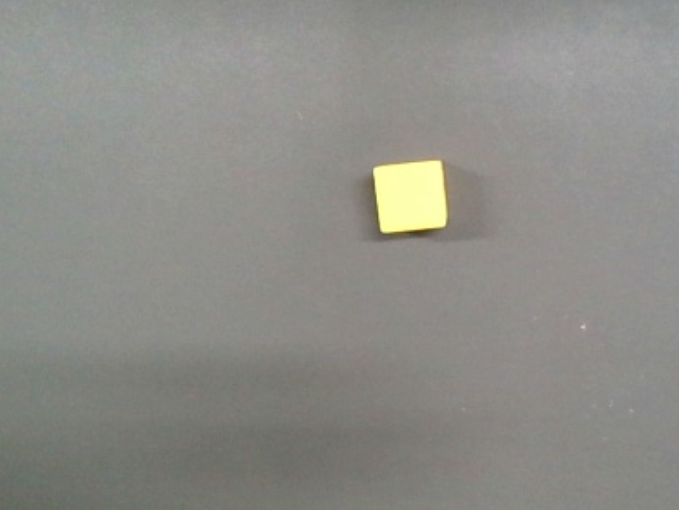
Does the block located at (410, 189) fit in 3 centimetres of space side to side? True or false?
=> False.
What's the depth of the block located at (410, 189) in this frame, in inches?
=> 19.6
